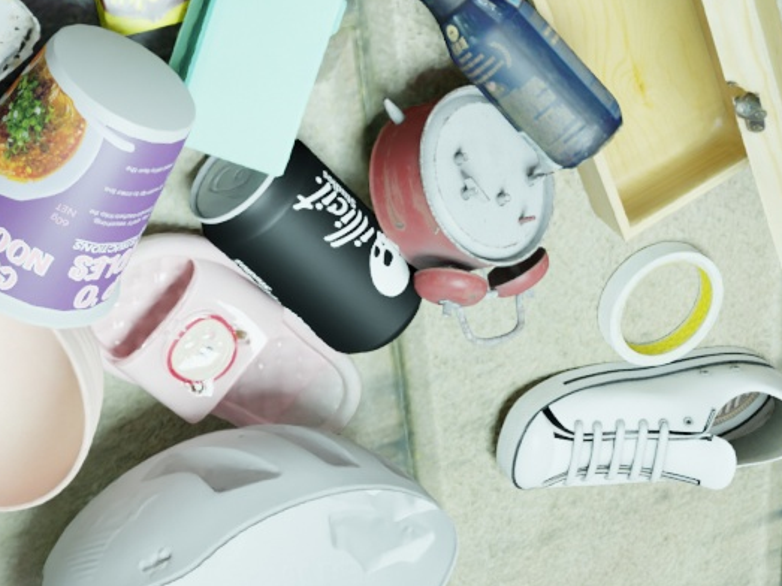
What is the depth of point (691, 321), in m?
0.985
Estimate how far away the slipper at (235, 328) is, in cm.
86.1
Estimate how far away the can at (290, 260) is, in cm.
83.1
